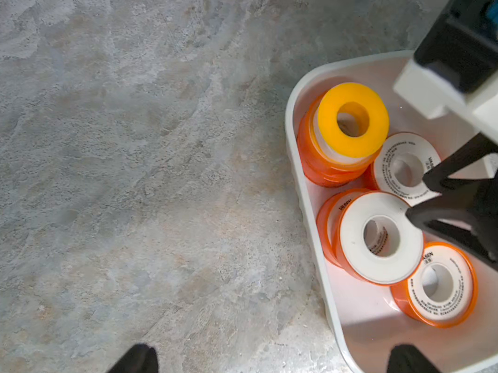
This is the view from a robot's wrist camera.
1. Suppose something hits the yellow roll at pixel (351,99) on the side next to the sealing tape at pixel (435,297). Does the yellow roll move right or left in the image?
left
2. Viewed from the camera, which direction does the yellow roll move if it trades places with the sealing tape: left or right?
right
